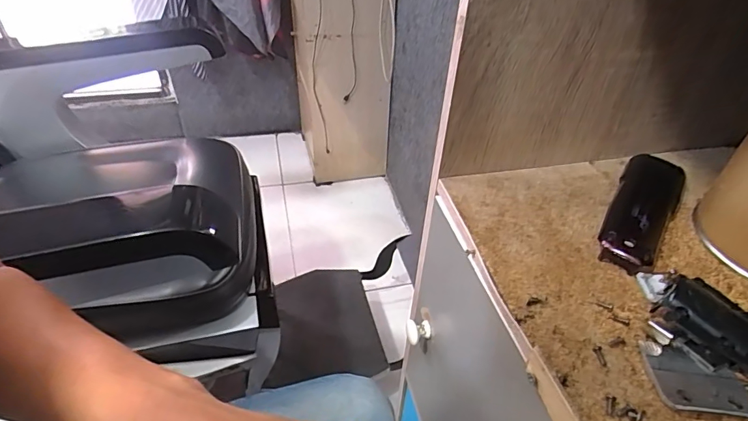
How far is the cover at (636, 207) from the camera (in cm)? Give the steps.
Endpoints: (662, 159), (619, 266)
Actual size ≈ 8.3 cm
Size in pixels = sqrt((662 - 619)^2 + (266 - 159)^2) = 115 px
Focal length ≈ 440 px
Depth = focal length * actual size / size in pixels = 440 * 8.3 / 115 = 31.8 cm
